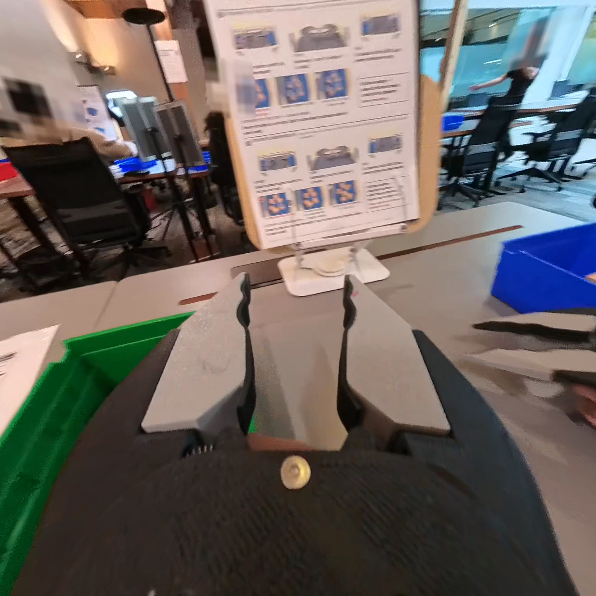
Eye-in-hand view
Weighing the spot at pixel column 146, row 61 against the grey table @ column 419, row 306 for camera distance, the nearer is the grey table @ column 419, row 306.
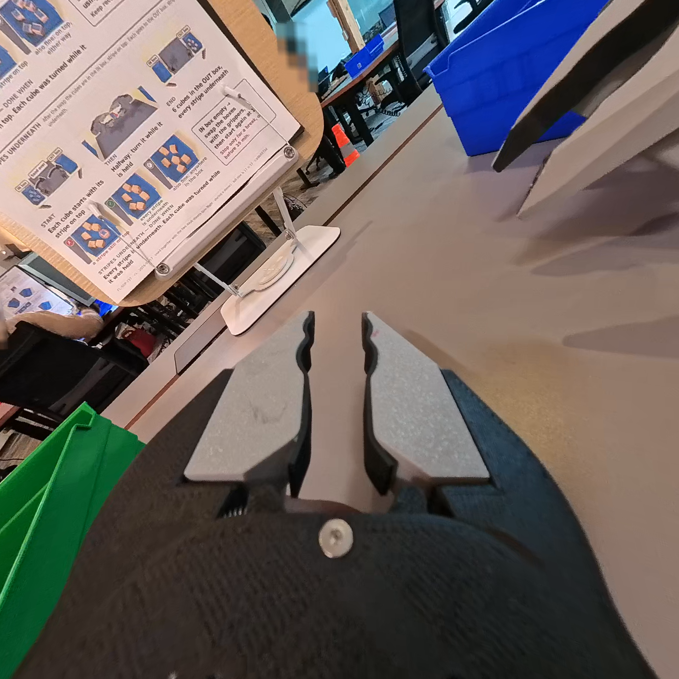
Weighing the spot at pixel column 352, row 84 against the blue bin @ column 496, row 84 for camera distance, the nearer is the blue bin @ column 496, row 84.
